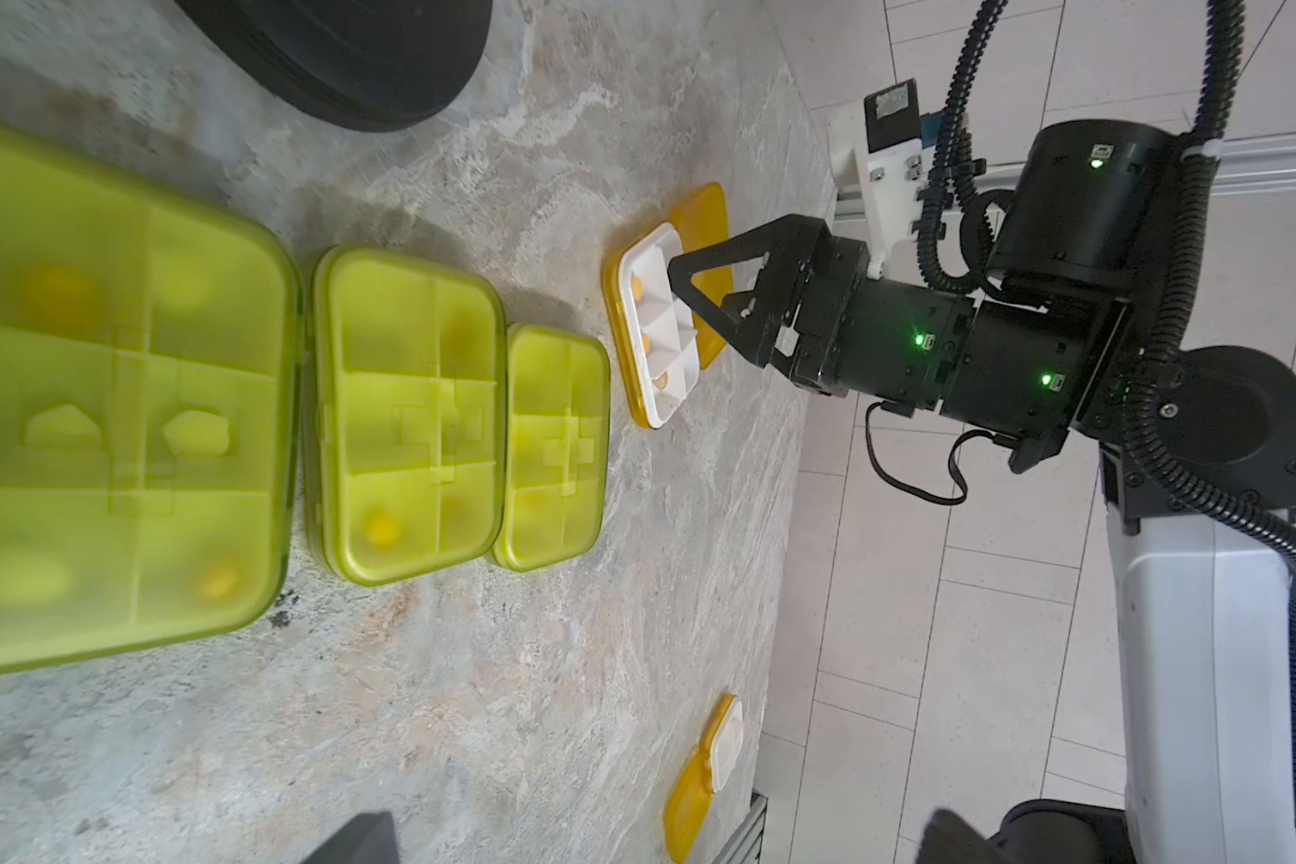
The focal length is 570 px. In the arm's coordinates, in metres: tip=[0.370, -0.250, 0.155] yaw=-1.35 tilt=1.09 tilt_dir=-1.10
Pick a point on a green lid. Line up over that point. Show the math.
Green lid: pixel (80, 389)
Where the gripper would land: (212, 640)
Error right in the picture ≈ -0.022 m
Error up in the picture ≈ 0.065 m
Picture right, in the arm's axes = (cos(yaw), sin(yaw)) = (cos(-1.35), sin(-1.35)) = (0.219, -0.976)
Picture up, in the arm's axes = (-sin(yaw), cos(yaw)) = (0.976, 0.219)
Move = error right * picture right + error up * picture up = -0.022 * (0.219, -0.976) + 0.065 * (0.976, 0.219) = (0.059, 0.036) m
Goal = tip + move = (0.370, -0.250) + (0.059, 0.036) = (0.429, -0.214) m
Length of the move = sqrt(0.059^2 + 0.036^2) = 0.069 m
Lined up before moving (within 0.02 m)? 0.069 >= 0.02, so no
